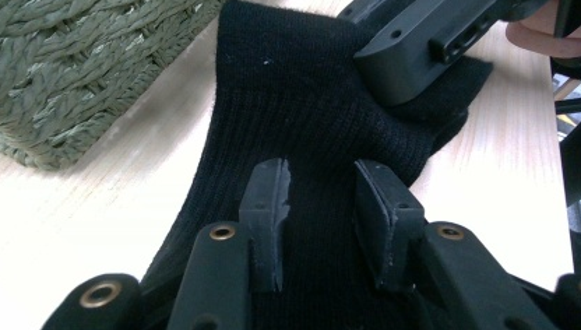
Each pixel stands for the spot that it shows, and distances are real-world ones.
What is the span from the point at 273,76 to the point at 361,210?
4.7cm

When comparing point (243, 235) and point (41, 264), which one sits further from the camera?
point (41, 264)

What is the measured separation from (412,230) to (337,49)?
0.057 metres

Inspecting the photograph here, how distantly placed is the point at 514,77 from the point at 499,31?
0.152ft

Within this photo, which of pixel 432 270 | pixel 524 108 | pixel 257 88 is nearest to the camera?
pixel 432 270

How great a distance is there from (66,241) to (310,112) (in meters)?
0.088

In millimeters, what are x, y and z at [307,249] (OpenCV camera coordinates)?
(5, 25, 89)

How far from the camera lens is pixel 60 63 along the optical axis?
85 millimetres

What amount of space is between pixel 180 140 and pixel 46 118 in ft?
0.143

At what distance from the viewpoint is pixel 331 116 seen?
0.101 meters

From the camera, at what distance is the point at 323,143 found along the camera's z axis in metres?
0.092

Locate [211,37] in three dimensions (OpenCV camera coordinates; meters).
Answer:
(-0.040, -0.064, 0.152)

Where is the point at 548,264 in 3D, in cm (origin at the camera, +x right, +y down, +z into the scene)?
(11.1, 4.3, 12.9)

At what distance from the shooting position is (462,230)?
0.069 metres

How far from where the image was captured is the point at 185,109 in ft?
0.422

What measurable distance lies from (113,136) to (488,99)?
0.193m

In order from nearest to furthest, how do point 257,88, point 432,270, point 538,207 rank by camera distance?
point 432,270
point 257,88
point 538,207

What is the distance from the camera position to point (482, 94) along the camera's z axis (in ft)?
0.576

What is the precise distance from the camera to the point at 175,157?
0.118 m

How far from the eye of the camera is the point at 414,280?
0.071 m

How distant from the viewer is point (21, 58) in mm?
74

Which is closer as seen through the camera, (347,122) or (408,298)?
(408,298)

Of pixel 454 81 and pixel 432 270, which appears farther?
pixel 454 81
